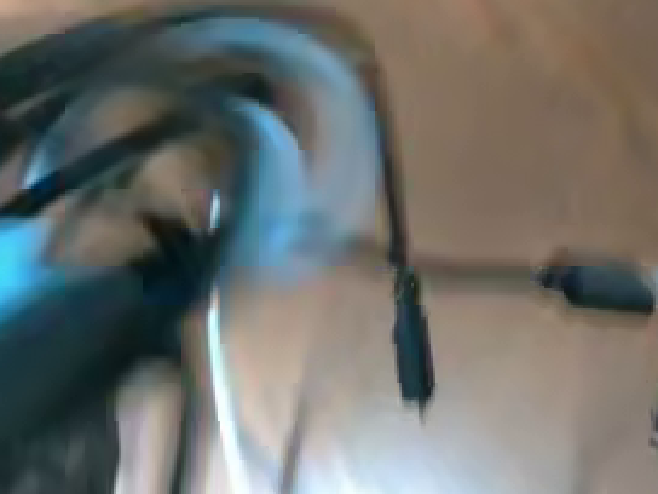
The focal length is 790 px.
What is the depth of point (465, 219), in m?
0.319
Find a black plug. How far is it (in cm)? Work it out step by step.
Pixel: (410, 332)
Edges: (406, 269), (418, 409)
Size in pixels = √((418 - 406)² + (409 - 269)²) = 141 px
Actual size ≈ 5.5 cm
Depth = focal length × actual size / size in pixels = 790 × 5.5 / 141 = 30.8 cm
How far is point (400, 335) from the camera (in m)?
0.306
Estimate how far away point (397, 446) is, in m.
0.285
